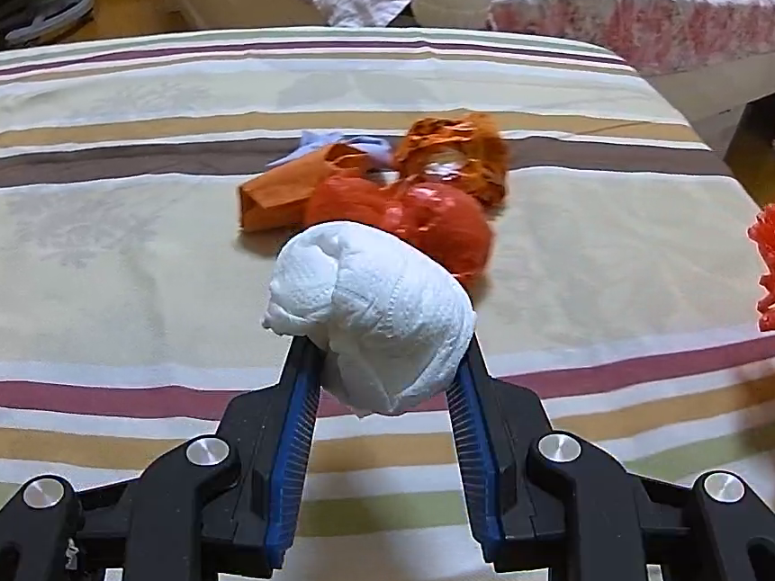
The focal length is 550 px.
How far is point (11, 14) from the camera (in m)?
1.924
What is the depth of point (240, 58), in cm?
36.9
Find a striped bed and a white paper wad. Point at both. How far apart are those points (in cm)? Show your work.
Striped bed: at (12, 236), depth ≈ 22.1 cm
White paper wad: at (364, 317), depth ≈ 10.3 cm
Gap across the image ≈ 17.2 cm
Depth gap = 22.1 - 10.3 = 11.8 cm
Total distance = √(gap across the image² + depth gap²) = √(17.2² + 11.8²) = 20.9 cm
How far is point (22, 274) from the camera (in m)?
0.204
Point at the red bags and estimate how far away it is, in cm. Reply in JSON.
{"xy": [419, 218], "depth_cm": 20.6}
